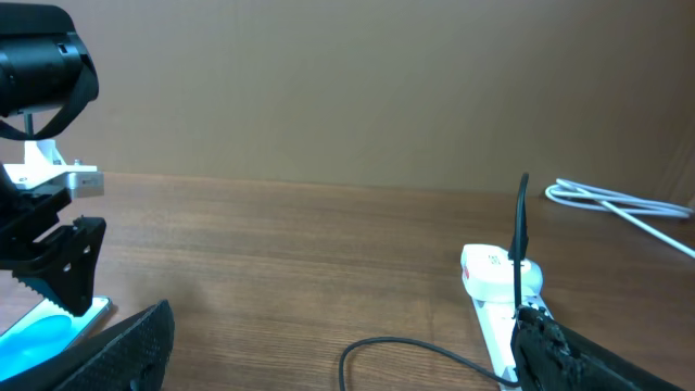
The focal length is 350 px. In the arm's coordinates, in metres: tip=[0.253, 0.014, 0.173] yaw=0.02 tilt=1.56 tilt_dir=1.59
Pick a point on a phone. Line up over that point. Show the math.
Phone: at (49, 330)
Going straight down, the gripper lands: below the image
Offset right in the image ≈ -0.259 m
Offset up in the image ≈ 0.156 m
Image right, in the arm's axes = (cos(yaw), sin(yaw)) = (cos(0.02), sin(0.02)) = (1.000, 0.020)
Image up, in the arm's axes = (-sin(yaw), cos(yaw)) = (-0.020, 1.000)
Move = offset right × image right + offset up × image up = -0.259 × (1.000, 0.020) + 0.156 × (-0.020, 1.000) = (-0.262, 0.151) m
New position = tip + move = (0.253, 0.014) + (-0.262, 0.151) = (-0.009, 0.165) m
Length of the move = √((-0.262)² + 0.151²) = 0.302 m
Lined up before moving (within 0.02 m)? 0.302 ≥ 0.02, so no
